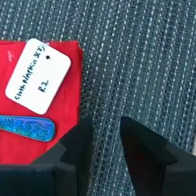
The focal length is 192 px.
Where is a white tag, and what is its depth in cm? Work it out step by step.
Location: (38, 76)
Edges: (22, 105), (51, 47)
Size in the image = √((51 - 22)² + (105 - 47)²) = 65 px
Physical size ≈ 5.0 cm
Depth = focal length × physical size / size in the image = 192 × 5.0 / 65 = 14.8 cm
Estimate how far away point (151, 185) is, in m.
0.068
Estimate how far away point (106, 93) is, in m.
0.161
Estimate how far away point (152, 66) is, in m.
0.162
